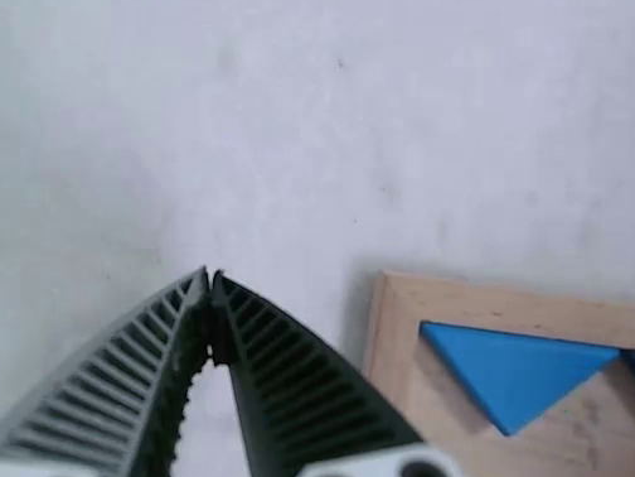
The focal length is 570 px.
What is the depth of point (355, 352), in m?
0.142
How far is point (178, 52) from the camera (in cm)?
14.0
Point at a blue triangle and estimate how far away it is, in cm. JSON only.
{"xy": [514, 376], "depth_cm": 13.2}
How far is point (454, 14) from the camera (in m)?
0.139
